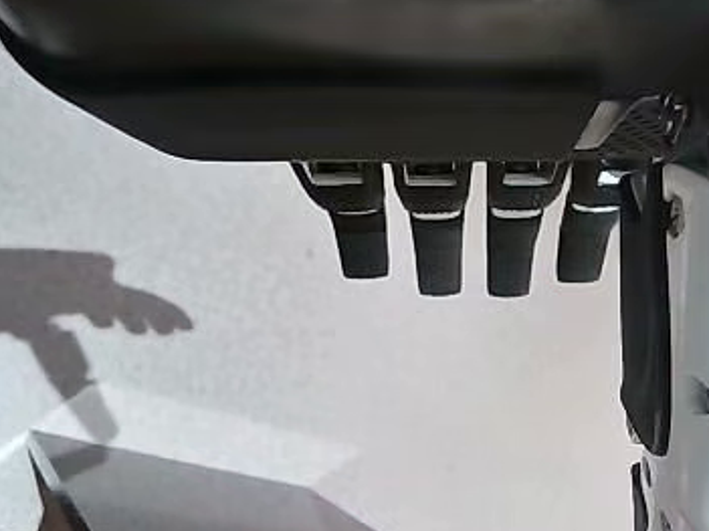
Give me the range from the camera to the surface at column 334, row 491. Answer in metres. Estimated at 0.630 metres.
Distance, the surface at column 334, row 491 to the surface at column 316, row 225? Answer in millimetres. roughly 258 millimetres
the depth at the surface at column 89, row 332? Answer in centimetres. Estimated at 54.2 centimetres.
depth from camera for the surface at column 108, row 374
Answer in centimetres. That's 54.3 centimetres.
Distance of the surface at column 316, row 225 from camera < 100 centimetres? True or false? true
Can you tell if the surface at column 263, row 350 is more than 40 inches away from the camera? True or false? false
